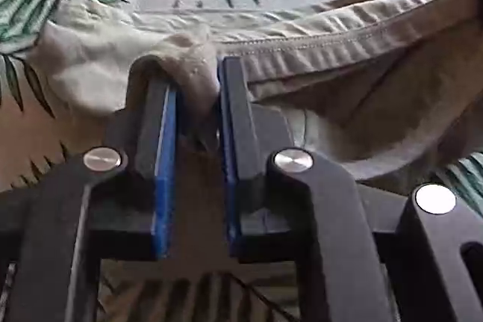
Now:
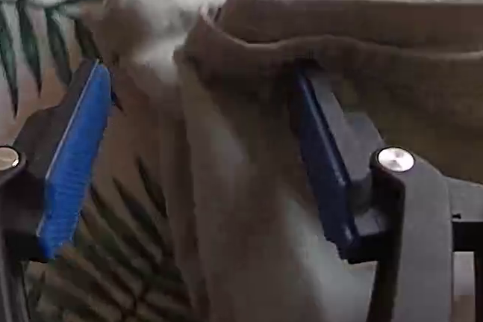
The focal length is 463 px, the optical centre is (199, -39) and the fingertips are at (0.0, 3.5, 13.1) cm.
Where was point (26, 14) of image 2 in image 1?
out of view
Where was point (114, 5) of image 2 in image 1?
[42, 47]
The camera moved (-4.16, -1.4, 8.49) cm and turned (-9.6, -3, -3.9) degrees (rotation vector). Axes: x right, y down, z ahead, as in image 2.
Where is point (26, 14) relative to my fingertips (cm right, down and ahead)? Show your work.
Same point in image 1: out of view, so can't triangulate
Depth by eye ≈ 17.6 cm
Right of the camera ≈ -7.0 cm
Down from the camera ≈ 2.1 cm
From the fingertips = (right, down, depth) - fingertips = (-7.0, 2.1, 17.6) - (0.0, 3.5, 13.1) = (-7.0, -1.4, 4.5) cm
Between the fingers? no
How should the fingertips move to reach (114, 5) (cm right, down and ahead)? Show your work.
Same point in image 1: (42, 47)
Lens distortion: too large to triangulate
Depth by eye ≈ 15.0 cm
Right of the camera = (x - centre x) · depth / focal length = (114 - 199) · 15.0 / 463 = -2.8 cm
Down from the camera = (y - centre y) · depth / focal length = (5 - (-39)) · 15.0 / 463 = 1.4 cm
From the fingertips = (right, down, depth) - fingertips = (-2.8, 1.4, 15.0) - (0.0, 3.5, 13.1) = (-2.8, -2.1, 1.9) cm
Between the fingers? no
